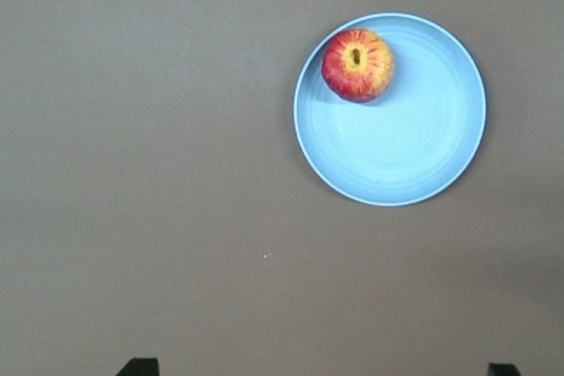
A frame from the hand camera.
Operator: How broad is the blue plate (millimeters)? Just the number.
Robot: 198
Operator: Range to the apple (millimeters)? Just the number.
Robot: 535
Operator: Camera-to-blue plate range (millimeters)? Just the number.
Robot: 601
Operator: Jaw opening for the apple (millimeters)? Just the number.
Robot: 69
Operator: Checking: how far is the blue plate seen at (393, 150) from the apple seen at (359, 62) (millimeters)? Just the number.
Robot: 111
